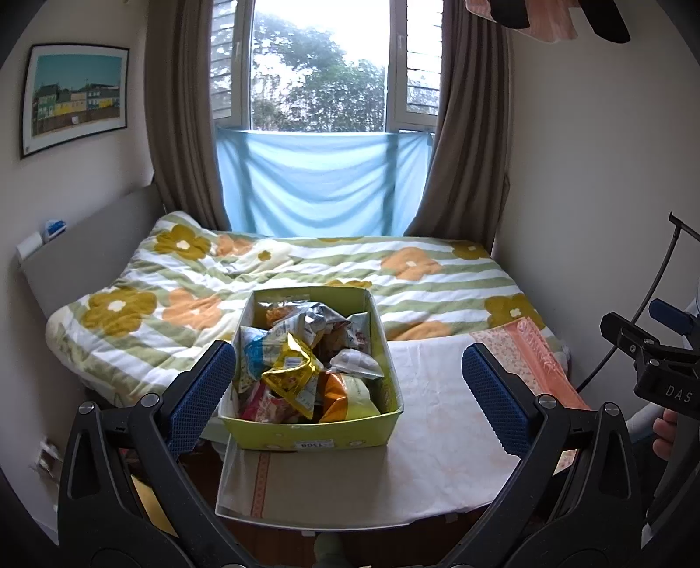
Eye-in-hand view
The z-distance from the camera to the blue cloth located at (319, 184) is 61.5 in.
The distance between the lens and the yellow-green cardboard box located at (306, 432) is 12.6 in.
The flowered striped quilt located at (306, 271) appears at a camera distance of 50.9 in.
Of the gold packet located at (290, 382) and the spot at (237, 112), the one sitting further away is the spot at (237, 112).
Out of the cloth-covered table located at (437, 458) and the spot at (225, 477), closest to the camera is the spot at (225, 477).
